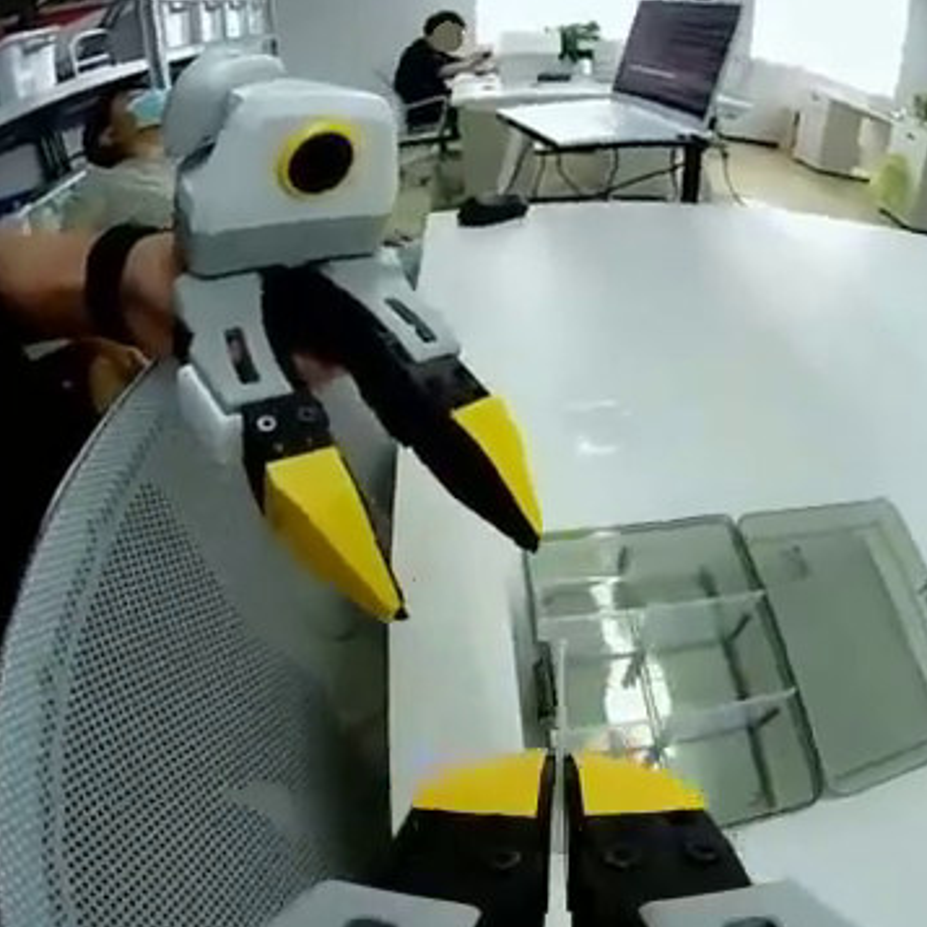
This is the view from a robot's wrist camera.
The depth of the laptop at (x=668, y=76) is 70.7 cm.
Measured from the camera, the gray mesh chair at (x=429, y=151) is 382.0 cm away.
